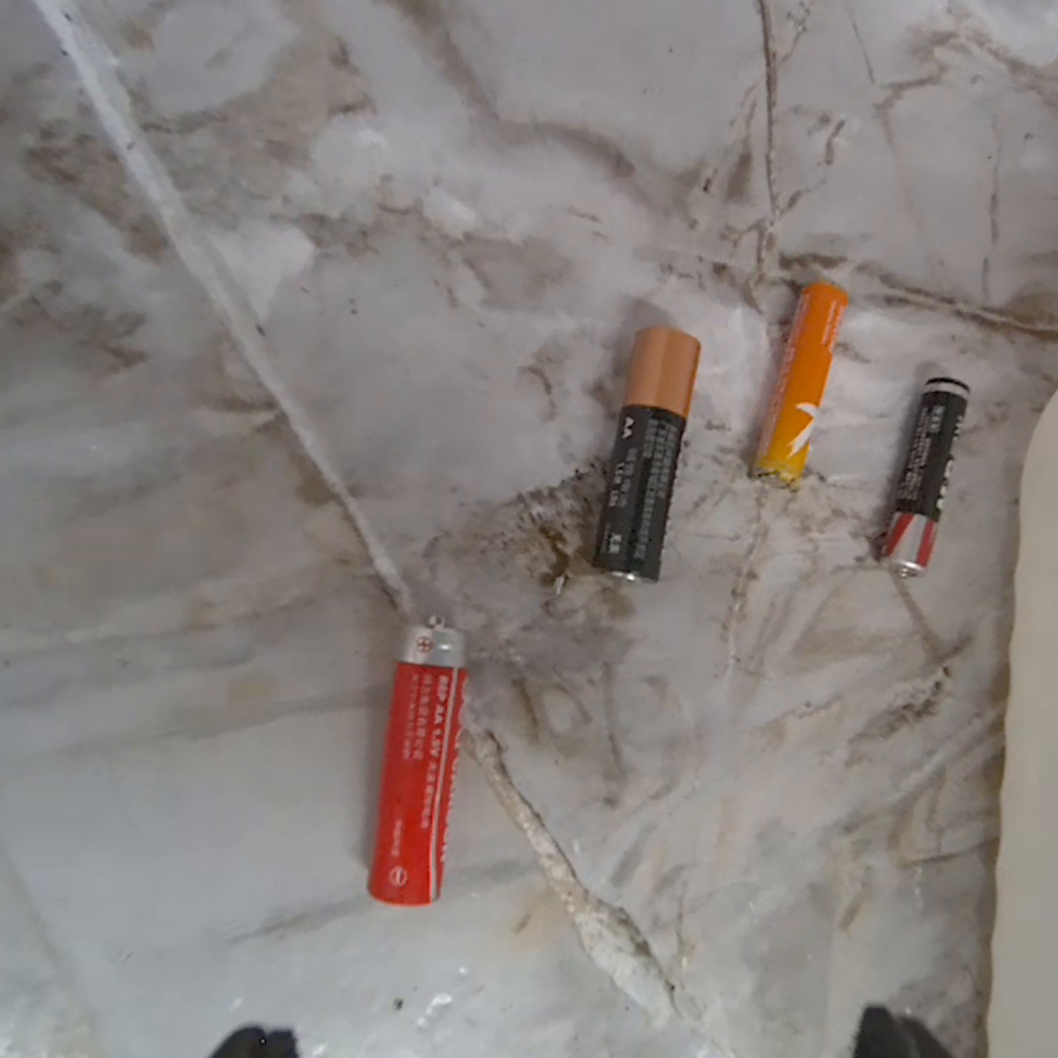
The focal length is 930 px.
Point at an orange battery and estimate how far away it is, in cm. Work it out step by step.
Position in the image: (822, 300)
Endpoints: (776, 476), (826, 282)
Span in pixels = sqrt((826 - 776)^2 + (476 - 282)^2) = 200 px
True span ≈ 4.2 cm
Depth = focal length * true span / span in pixels = 930 * 4.2 / 200 = 19.5 cm
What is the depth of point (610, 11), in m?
0.204
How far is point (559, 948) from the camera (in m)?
0.187
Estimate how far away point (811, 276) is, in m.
0.214
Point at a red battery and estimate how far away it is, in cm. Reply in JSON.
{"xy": [436, 651], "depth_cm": 17.6}
